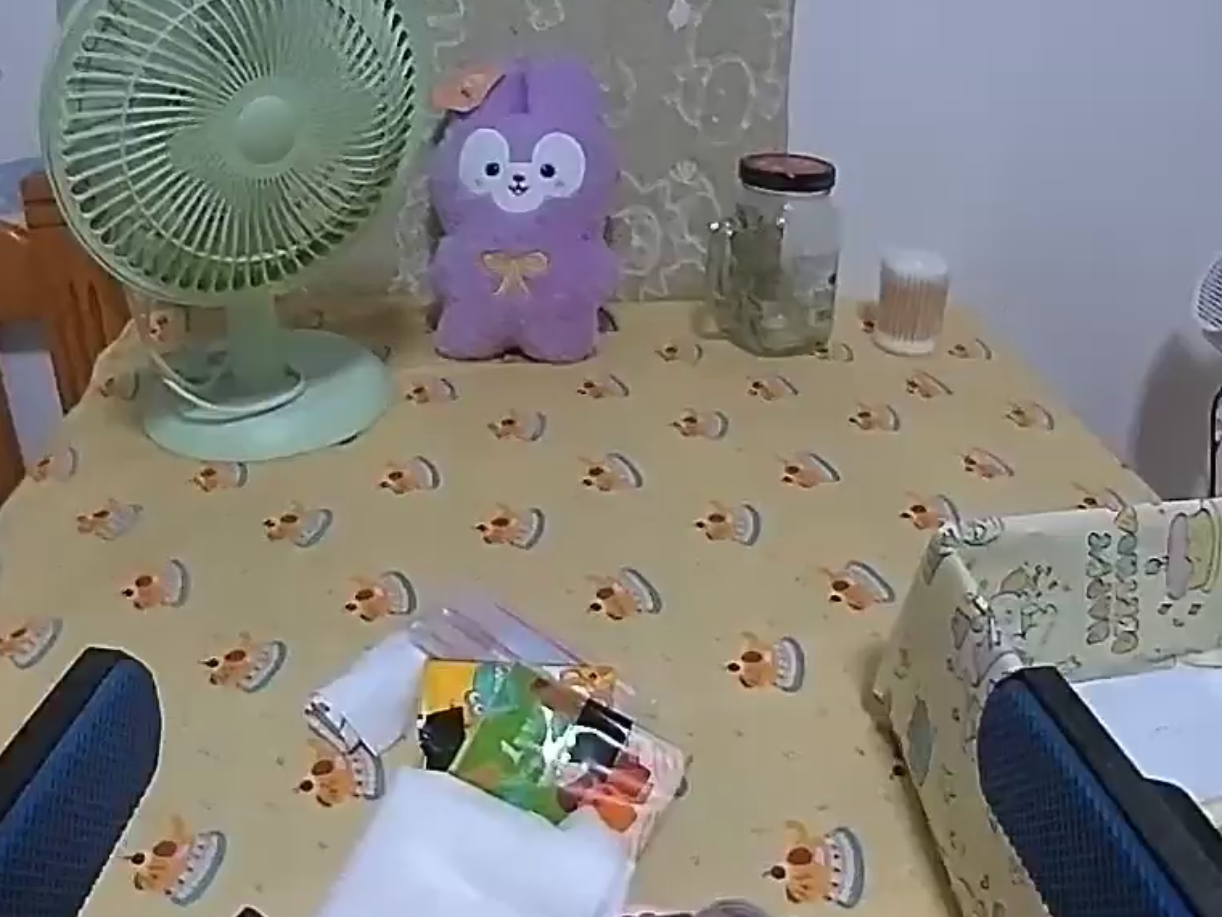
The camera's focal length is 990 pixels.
Tell me whether the purple plush toy needs to go down or up in the image to reach the white cloth located at <449, 895>.
A. down
B. up
Answer: A
To reach where the white cloth located at <449, 895> sits, must the purple plush toy move closer to the camera or farther from the camera?
A. closer
B. farther
Answer: A
Is the purple plush toy wider than what fits between fingers that open to 30 cm?
A. No
B. Yes
Answer: A
